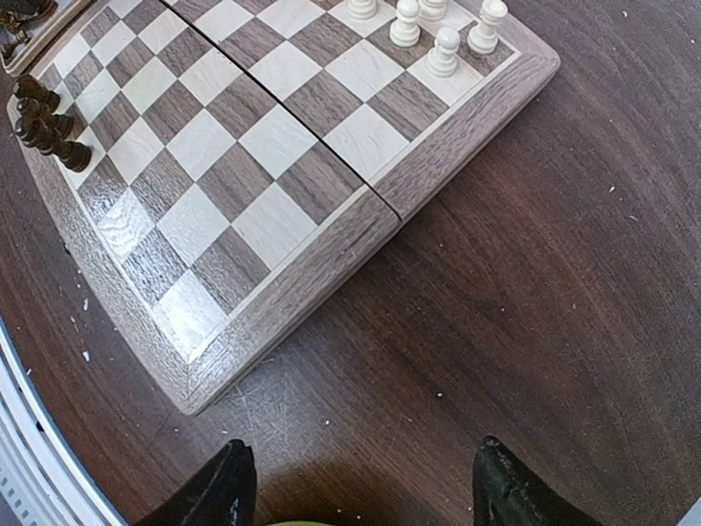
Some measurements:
> Is the board at column 266, row 143 on the gripper's right or left side?
left
> What's the forward offset of the board at column 266, row 143 from the fingertips along the tool axis, in mm? Spell it out.
one hundred seventeen millimetres
